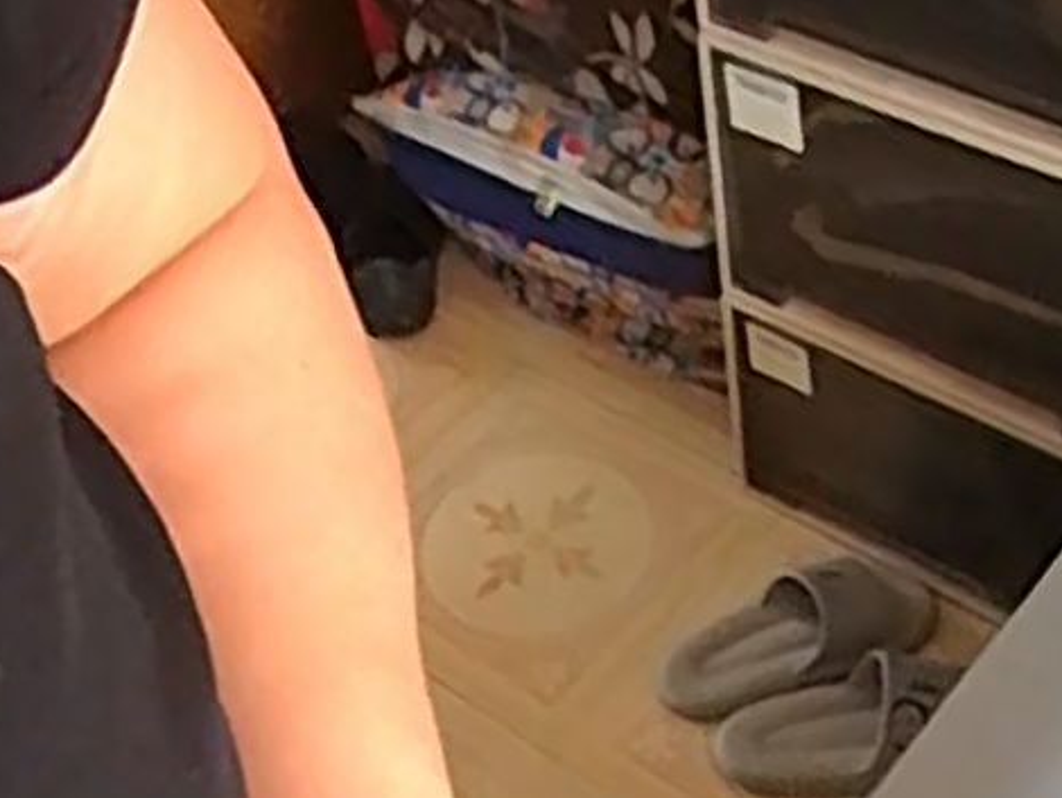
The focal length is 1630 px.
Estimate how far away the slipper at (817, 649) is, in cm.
158.7
